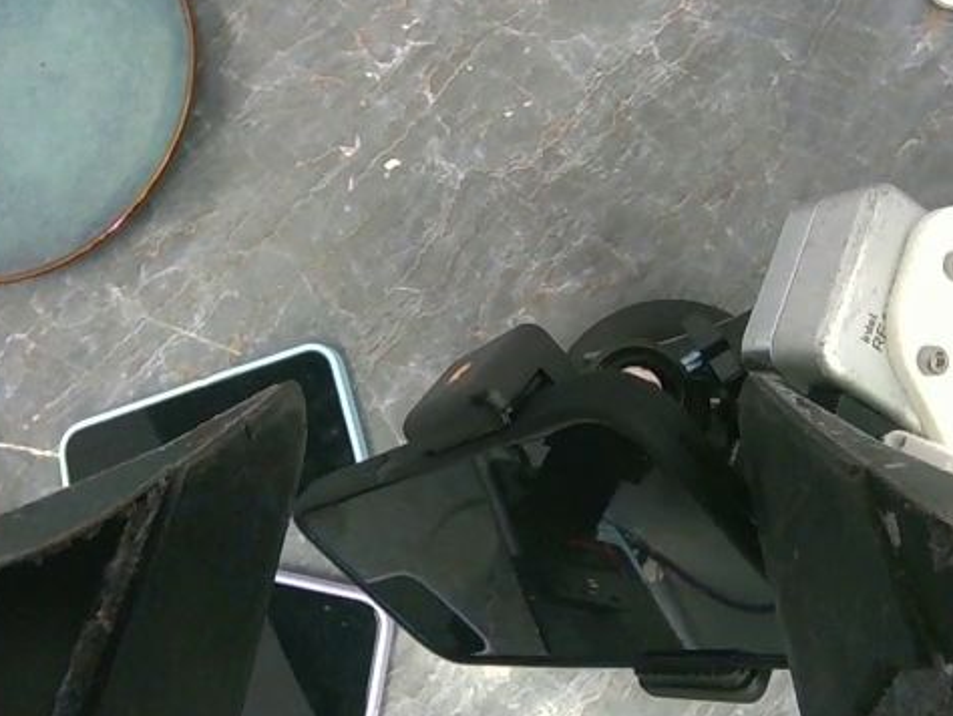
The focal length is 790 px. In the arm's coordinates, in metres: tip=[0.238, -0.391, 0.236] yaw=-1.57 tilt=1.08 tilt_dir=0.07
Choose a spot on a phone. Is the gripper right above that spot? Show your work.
Phone: at (310, 708)
Where the gripper would land: (522, 403)
Error right in the image ≈ -0.127 m
Error up in the image ≈ -0.121 m
Image right, in the arm's axes = (cos(yaw), sin(yaw)) = (cos(-1.57), sin(-1.57)) = (0.001, -1.000)
Image up, in the arm's axes = (-sin(yaw), cos(yaw)) = (1.000, 0.001)
Move = error right × image right + error up × image up = -0.127 × (0.001, -1.000) + (-0.121) × (1.000, 0.001) = (-0.121, 0.127) m
Goal = tip + move = (0.238, -0.391) + (-0.121, 0.127) = (0.117, -0.264) m
Distance to move = √((-0.121)² + 0.127²) = 0.175 m
Lined up (within 0.02 m)? 0.175 ≥ 0.02, so no
